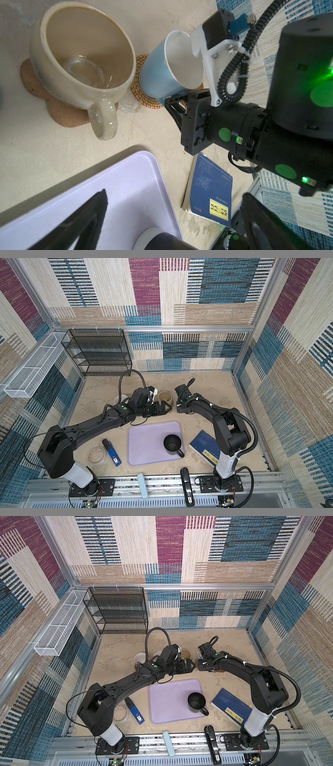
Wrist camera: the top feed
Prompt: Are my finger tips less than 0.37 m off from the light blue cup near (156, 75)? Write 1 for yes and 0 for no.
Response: 1

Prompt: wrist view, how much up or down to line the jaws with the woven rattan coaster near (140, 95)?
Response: up 0.007 m

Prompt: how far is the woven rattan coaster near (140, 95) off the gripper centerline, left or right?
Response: left 0.061 m

